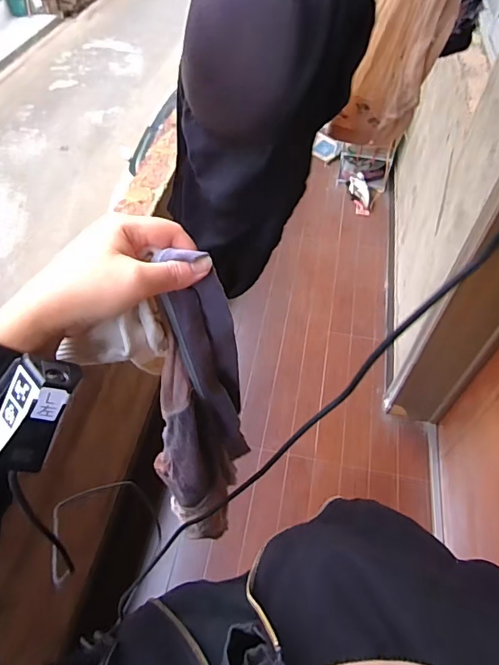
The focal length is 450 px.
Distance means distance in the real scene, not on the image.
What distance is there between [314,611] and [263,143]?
28.0 cm

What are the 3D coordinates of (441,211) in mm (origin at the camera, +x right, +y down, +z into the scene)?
(640, -403, 1507)

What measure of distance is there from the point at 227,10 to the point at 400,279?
1.81 meters

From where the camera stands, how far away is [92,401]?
1.15 m

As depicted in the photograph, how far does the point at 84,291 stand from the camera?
266 mm

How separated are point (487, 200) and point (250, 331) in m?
1.13

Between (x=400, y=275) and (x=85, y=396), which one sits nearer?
(x=85, y=396)

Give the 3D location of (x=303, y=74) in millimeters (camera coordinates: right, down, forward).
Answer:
(32, -155, 272)

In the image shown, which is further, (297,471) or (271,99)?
(297,471)

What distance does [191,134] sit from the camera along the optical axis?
0.36 meters

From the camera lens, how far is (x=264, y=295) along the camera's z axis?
2103 millimetres

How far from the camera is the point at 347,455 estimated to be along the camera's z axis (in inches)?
65.49

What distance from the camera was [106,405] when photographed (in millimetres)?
1219

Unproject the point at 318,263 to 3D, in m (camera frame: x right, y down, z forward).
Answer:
(0.346, -0.349, 2.270)

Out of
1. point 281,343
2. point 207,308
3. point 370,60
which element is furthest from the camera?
point 281,343

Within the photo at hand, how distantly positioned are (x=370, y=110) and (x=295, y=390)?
1.48m

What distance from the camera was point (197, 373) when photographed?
1.245 ft

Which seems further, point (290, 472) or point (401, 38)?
point (290, 472)

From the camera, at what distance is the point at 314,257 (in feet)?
7.52

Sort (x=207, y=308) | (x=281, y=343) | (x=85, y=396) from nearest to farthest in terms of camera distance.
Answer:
1. (x=207, y=308)
2. (x=85, y=396)
3. (x=281, y=343)

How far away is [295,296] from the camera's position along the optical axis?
213.1 centimetres

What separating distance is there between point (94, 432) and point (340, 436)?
36.04 inches

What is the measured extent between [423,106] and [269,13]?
215.6 centimetres
